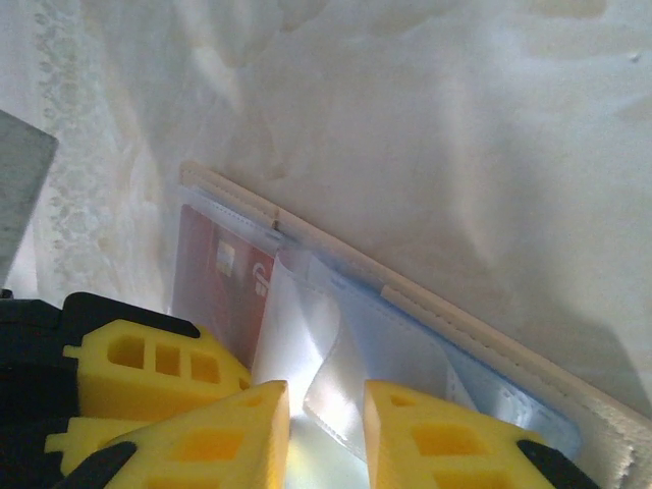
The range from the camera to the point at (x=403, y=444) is 0.06 m.
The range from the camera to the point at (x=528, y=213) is 0.08 m.
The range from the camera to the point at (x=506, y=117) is 0.08 m.
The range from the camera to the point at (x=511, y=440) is 0.06 m.
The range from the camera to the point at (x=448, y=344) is 0.09 m.
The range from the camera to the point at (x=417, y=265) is 0.09 m.
